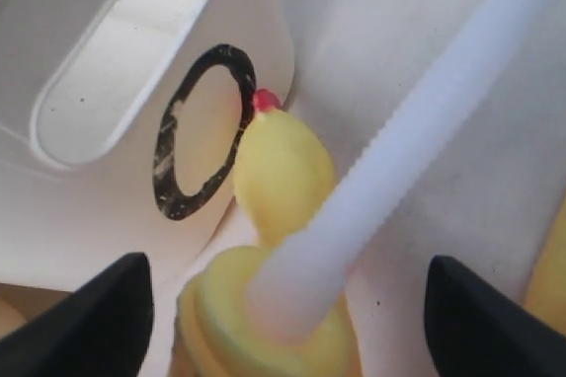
To center the chicken at (284, 178) on the gripper's axis, what sideways and vertical motion is required?
Answer:
Left: 0.2 cm / up: 0.7 cm.
